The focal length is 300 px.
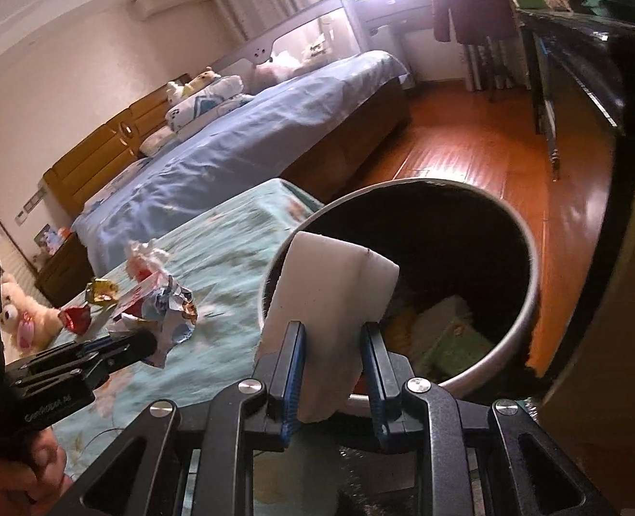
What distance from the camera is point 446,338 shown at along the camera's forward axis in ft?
0.71

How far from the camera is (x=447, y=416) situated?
0.208 ft

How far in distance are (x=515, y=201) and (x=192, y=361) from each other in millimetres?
1064

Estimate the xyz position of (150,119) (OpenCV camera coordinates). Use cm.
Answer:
(-161.7, -130.8, 228.8)

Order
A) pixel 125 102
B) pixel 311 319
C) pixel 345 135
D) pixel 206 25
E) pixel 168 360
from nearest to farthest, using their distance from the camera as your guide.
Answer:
pixel 311 319 < pixel 168 360 < pixel 345 135 < pixel 125 102 < pixel 206 25

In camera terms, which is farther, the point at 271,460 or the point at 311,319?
the point at 271,460

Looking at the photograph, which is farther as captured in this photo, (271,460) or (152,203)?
(152,203)

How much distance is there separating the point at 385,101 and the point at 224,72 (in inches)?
64.82

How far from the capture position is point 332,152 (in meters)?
1.18

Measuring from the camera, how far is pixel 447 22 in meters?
1.30

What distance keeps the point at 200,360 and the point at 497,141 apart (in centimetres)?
151.6

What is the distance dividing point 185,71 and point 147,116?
2.311 ft

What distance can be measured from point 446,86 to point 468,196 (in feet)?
8.12

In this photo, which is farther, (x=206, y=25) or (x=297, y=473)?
(x=206, y=25)

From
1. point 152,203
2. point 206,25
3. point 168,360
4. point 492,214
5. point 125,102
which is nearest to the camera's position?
point 492,214

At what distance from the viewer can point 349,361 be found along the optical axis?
11.5 centimetres

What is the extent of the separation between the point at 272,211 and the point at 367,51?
1.70 m

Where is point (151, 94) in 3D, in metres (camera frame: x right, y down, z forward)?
(-1.650, -1.587, 2.246)

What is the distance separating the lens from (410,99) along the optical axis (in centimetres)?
206.0

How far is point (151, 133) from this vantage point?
7.579 feet

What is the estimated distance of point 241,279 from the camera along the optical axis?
30.9 centimetres

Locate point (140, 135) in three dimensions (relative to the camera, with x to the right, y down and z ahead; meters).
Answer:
(-1.658, -1.126, 2.241)

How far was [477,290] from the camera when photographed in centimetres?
24.6
